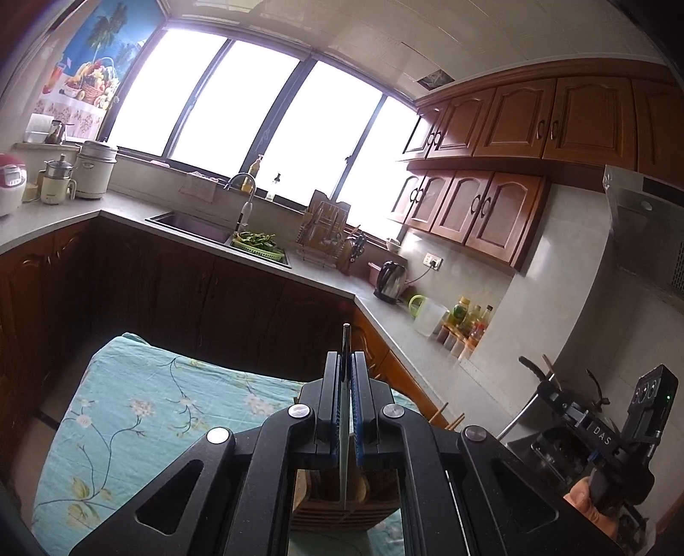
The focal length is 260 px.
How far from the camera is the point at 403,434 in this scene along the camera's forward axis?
71 millimetres

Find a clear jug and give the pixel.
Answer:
[428, 317]

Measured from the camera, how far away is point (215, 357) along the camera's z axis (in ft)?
3.679

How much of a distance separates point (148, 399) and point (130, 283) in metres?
0.865

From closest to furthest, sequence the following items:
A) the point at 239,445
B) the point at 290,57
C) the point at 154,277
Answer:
1. the point at 239,445
2. the point at 154,277
3. the point at 290,57

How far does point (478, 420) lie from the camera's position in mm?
668

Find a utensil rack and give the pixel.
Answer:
(321,231)

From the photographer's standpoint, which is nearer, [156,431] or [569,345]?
[156,431]

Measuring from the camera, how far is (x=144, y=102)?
1133mm

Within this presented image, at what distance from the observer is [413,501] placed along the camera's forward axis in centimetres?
4.8

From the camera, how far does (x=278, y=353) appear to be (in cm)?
120.0

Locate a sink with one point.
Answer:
[193, 227]

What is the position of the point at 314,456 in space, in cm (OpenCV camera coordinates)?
(-0.8, 4.9, 6.9)

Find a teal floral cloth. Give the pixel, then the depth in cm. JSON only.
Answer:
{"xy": [141, 419], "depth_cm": 28.5}

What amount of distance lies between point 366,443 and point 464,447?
0.030 metres

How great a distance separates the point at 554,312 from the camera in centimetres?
72.1

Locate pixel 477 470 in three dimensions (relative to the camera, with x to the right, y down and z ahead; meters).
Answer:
(0.036, 0.048, 0.054)

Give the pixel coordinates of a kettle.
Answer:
(391, 280)

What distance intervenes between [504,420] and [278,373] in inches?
38.94

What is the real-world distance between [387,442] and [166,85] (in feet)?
7.025

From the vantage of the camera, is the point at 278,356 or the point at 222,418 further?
the point at 278,356

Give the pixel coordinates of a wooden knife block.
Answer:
(340,513)

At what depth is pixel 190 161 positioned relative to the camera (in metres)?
1.406
